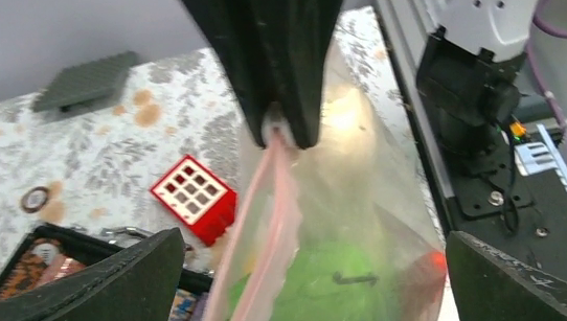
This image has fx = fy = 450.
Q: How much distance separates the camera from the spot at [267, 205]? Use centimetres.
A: I'd say 14.5 centimetres.
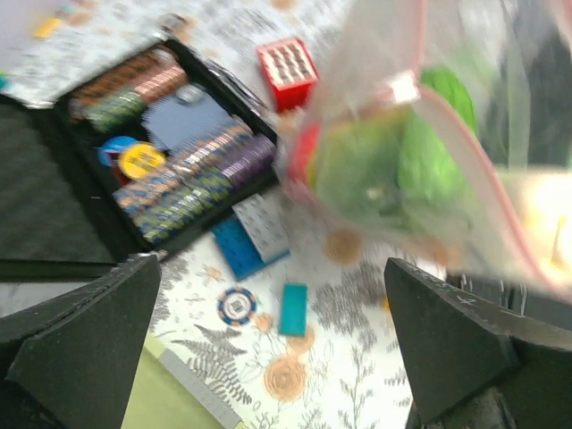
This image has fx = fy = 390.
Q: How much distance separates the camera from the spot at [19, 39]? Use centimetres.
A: I'd say 63.1 centimetres.
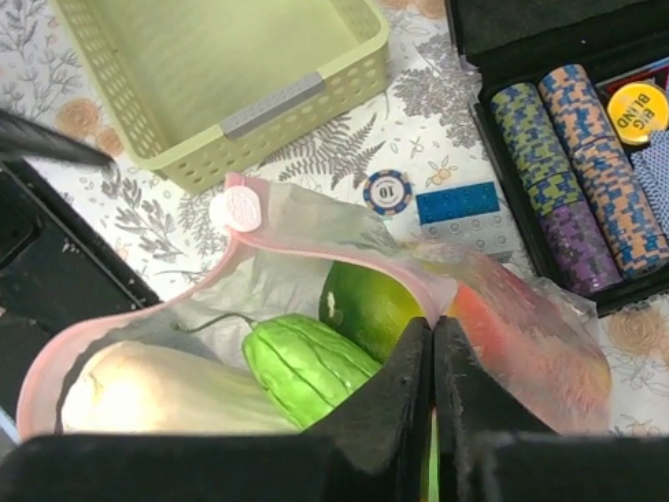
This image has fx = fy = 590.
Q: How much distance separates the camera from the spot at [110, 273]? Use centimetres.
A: I'd say 51.6 centimetres.
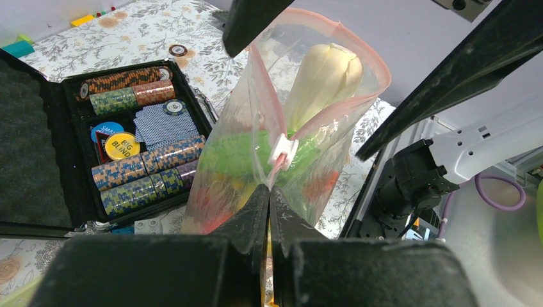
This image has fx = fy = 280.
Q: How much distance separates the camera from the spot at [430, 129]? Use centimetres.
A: I'd say 65.1 centimetres.
